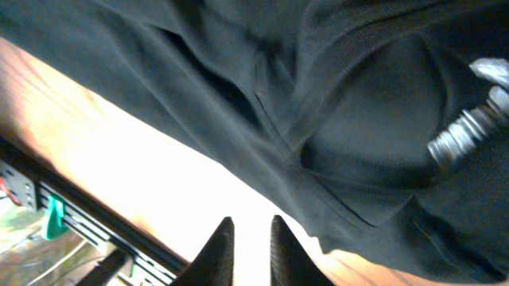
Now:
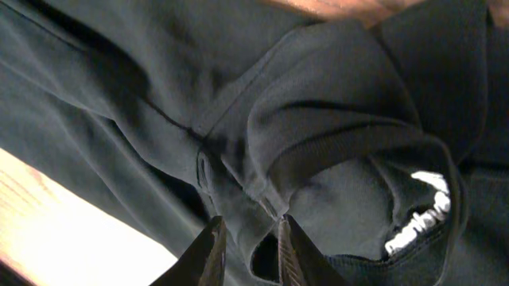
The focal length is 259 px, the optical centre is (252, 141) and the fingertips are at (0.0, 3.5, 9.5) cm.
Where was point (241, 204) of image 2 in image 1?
[293, 104]
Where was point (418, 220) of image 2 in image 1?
[469, 117]
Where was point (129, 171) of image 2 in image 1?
[181, 85]
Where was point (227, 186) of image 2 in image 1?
[282, 84]
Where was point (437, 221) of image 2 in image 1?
[494, 119]
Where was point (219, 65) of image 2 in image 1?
out of view
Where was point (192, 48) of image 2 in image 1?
out of view
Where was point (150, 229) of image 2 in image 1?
[200, 140]
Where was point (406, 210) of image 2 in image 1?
[458, 107]
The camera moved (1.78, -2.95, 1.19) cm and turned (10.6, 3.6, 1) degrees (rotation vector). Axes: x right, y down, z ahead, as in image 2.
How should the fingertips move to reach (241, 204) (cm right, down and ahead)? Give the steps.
In image 1: (293, 104)
Lens distortion: small
Corrected for the turn = (293, 104) rotated by (-10.6, -3.6, -1) degrees = (276, 152)
Parallax in y = 152 - 204 = -52 px
Pixels from centre = 152 - 141 = 11 px
Depth = (focal length × move down - pixels from centre × move ahead) / parallax = (259 × (-2.95) - 11 × 1.19) / (-52) = (-764.05 - 13.09) / (-52) = -777.14 / (-52) = 14.9 cm
Right of the camera = (x - centre x) × depth / focal length = (241 - 252) × 14.9 / 259 = -0.6 cm
Down from the camera = (y - centre y) × depth / focal length = (204 - 141) × 14.9 / 259 = 3.6 cm
From the fingertips = (right, down, depth) - fingertips = (-0.6, 3.6, 14.9) - (0.0, 3.5, 9.5) = (-0.6, 0.1, 5.4) cm
Between the fingers? no
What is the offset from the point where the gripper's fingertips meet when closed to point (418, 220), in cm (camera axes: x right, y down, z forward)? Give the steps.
In image 1: (469, 117)
Lens distortion: small
Corrected for the turn = (469, 117) rotated by (-10.6, -3.6, -1) degrees = (442, 162)
Parallax in y = 162 - 220 = -58 px
Pixels from centre = 162 - 141 = 21 px
Depth = (focal length × move down - pixels from centre × move ahead) / parallax = (259 × (-2.95) - 21 × 1.19) / (-58) = (-764.05 - 24.99) / (-58) = -789.04 / (-58) = 13.6 cm
Right of the camera ≈ 8.9 cm
Down from the camera ≈ 4.2 cm
From the fingertips = (right, down, depth) - fingertips = (8.9, 4.2, 13.6) - (0.0, 3.5, 9.5) = (8.9, 0.7, 4.1) cm
Between the fingers? no
